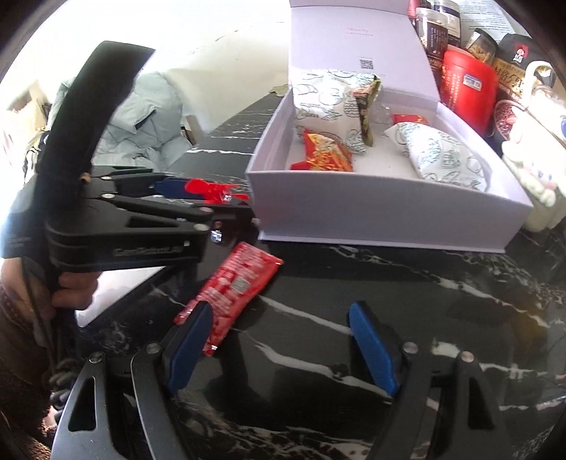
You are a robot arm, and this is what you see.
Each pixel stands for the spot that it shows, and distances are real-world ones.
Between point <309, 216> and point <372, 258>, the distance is 5 cm.
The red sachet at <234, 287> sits 14 cm from the camera.
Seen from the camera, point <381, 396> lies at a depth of 9 cm.
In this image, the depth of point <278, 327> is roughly 12 cm.
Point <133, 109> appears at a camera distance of 46 cm.
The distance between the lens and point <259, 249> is 16 cm.
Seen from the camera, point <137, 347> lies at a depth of 12 cm.
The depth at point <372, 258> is 14 cm.
